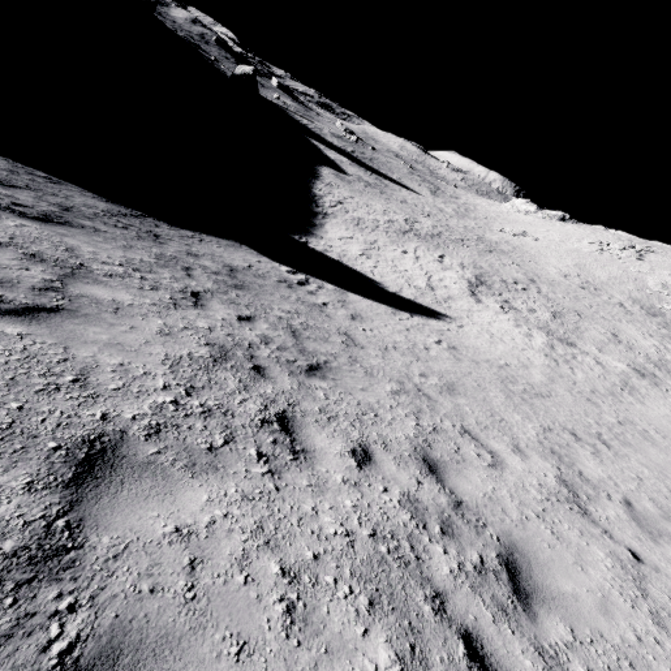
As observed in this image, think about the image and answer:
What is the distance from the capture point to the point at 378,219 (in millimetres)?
33273

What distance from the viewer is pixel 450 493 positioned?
5293 mm

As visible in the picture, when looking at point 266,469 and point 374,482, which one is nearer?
point 266,469

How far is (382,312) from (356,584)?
1260 cm

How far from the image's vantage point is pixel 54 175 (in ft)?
37.9

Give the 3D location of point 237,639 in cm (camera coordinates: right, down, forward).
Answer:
(-54, 169, 246)

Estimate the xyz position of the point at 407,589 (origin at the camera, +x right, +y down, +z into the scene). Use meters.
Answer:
(0.58, 1.99, 3.42)

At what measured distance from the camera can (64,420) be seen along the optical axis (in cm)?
343

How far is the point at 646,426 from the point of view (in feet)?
42.8

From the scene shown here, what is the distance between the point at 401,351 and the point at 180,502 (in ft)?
29.3

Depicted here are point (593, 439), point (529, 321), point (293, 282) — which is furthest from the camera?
point (529, 321)

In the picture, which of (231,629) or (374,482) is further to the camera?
(374,482)

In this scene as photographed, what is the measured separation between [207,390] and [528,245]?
52.9 metres

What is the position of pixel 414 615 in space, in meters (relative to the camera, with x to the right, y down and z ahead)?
(0.59, 2.05, 3.20)

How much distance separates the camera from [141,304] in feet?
21.2

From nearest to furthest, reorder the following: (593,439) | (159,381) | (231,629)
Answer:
1. (231,629)
2. (159,381)
3. (593,439)

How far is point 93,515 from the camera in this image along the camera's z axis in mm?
2786

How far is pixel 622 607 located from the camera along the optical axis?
177 inches

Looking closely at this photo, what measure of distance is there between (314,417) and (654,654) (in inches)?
162

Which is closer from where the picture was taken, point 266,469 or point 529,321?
point 266,469

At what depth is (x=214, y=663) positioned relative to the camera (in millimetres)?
2292

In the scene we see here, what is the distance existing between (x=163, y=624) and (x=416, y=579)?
2.06m

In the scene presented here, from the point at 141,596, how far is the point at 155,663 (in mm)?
375
